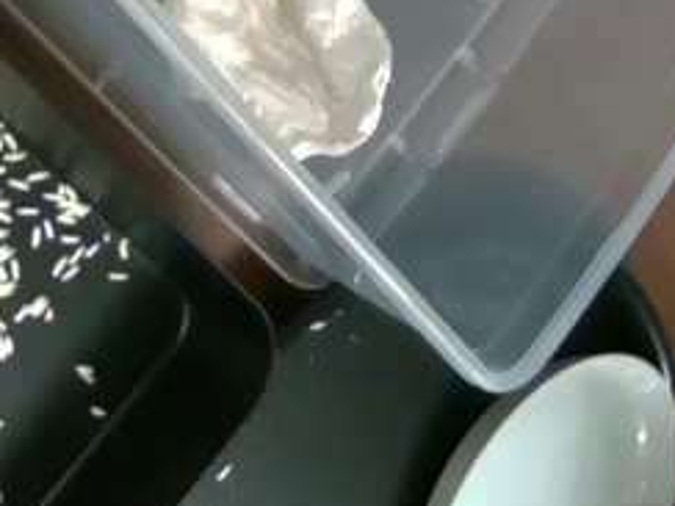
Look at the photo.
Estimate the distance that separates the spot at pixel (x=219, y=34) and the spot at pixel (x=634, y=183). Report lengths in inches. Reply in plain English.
Estimated: 5.3 in.
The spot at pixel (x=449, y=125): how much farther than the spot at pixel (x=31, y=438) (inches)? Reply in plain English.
The spot at pixel (x=449, y=125) is 2.6 in farther back.
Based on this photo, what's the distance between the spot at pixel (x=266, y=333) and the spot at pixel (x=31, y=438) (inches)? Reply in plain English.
It's about 3.2 in.
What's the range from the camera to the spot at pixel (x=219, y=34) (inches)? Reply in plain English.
The camera is 9.5 in from the spot at pixel (x=219, y=34).
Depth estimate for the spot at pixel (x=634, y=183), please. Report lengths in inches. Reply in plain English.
About 11.0 in from the camera.
